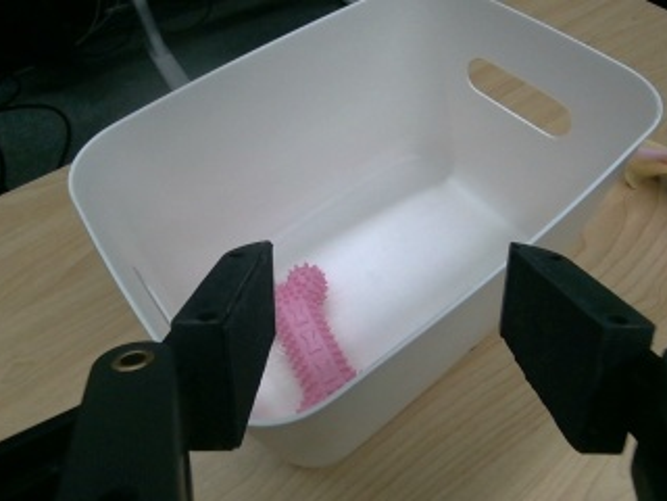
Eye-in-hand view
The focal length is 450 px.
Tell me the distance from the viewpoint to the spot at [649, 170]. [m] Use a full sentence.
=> From where the picture was taken, the spot at [649, 170] is about 0.353 m away.
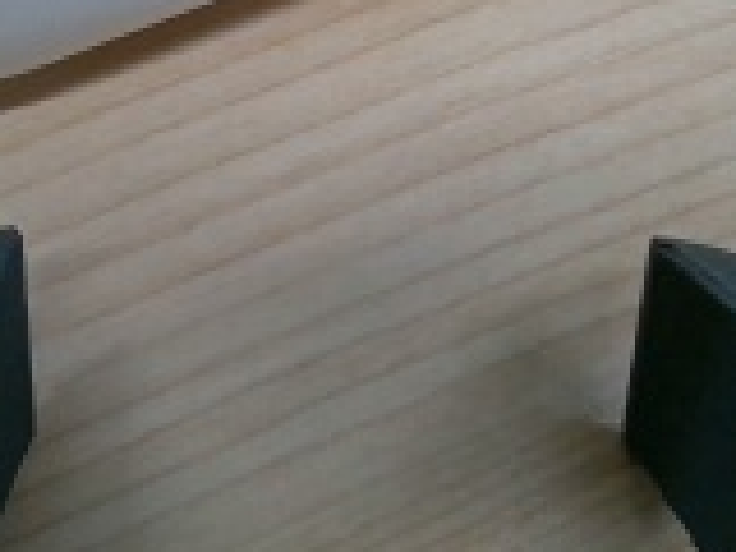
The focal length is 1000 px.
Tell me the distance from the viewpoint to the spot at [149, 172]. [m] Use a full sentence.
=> From where the picture was taken, the spot at [149, 172] is about 0.121 m away.
